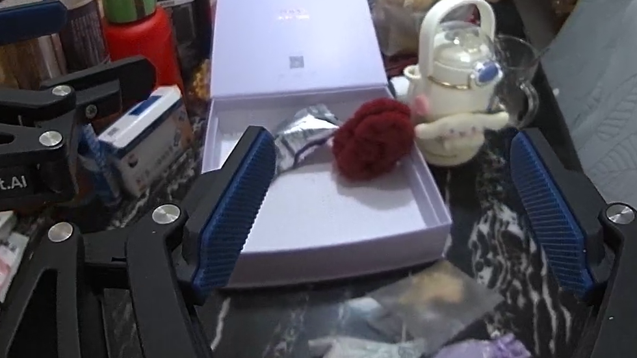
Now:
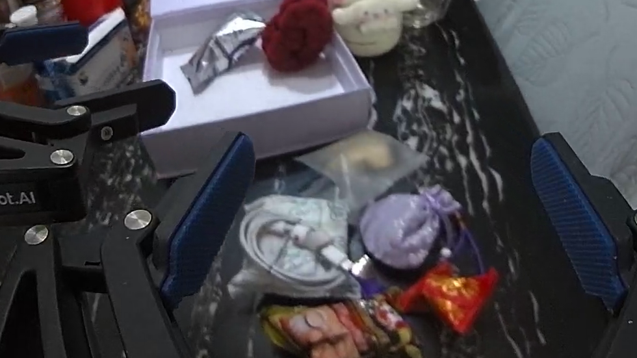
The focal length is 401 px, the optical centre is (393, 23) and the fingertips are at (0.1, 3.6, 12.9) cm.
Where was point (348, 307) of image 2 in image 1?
out of view
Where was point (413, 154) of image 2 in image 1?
[487, 291]
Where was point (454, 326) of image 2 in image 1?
out of view
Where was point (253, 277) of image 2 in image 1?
out of view
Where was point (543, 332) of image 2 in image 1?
out of view
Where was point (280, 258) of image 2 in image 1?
out of view
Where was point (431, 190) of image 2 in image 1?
[504, 338]
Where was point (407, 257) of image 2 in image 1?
out of view
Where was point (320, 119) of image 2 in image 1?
[393, 248]
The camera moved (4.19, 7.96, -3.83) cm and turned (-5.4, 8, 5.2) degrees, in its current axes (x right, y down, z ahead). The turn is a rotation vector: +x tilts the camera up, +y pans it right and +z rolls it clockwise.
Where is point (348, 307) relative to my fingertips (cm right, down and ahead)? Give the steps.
Match in image 1: out of view, so can't triangulate
Depth ≈ 20.0 cm
Right of the camera ≈ -2.8 cm
Down from the camera ≈ 17.4 cm
From the fingertips = (right, down, depth) - fingertips = (-2.8, 17.4, 20.0) - (0.1, 3.6, 12.9) = (-2.9, 13.8, 7.1) cm
Would the fingertips close on that exact spot? no
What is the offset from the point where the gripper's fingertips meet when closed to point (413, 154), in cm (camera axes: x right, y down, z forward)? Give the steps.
Match in image 1: (487, 291)
Lens distortion: too large to triangulate
Depth ≈ 34.5 cm
Right of the camera ≈ 1.7 cm
Down from the camera ≈ 11.7 cm
From the fingertips = (right, down, depth) - fingertips = (1.7, 11.7, 34.5) - (0.1, 3.6, 12.9) = (1.6, 8.1, 21.6) cm
Would the fingertips close on that exact spot? no
